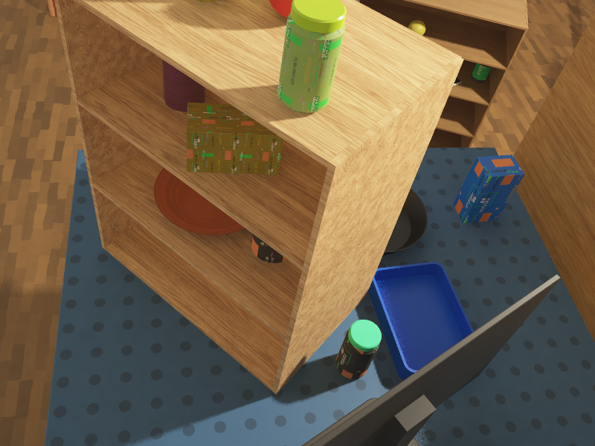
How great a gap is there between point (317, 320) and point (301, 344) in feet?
0.168

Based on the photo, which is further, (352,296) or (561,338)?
(561,338)

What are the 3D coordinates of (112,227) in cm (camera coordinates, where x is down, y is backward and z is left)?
(0.8, -119.3, 37.4)

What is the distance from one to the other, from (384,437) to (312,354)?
12.41 inches

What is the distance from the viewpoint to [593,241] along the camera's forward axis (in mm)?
1352

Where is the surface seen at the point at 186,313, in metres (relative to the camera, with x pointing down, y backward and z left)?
(0.175, -1.141, 0.215)

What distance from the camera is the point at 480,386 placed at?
113.7cm

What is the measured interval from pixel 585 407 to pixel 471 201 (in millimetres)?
486

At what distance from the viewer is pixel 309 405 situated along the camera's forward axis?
1.066 metres

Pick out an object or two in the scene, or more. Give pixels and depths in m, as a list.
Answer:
- jar (311, 53): 0.606 m
- box (229, 141): 0.814 m
- tray (417, 314): 1.220 m

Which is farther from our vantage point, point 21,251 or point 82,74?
point 21,251

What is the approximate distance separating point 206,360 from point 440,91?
641 mm

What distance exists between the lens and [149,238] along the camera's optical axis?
1241 millimetres

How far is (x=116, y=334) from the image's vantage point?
3.619 feet

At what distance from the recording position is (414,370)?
109.3 centimetres

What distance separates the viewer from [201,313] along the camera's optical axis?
1.146m

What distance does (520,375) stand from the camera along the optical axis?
1164 millimetres

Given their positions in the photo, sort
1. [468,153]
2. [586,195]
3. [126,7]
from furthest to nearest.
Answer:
[468,153] > [586,195] > [126,7]
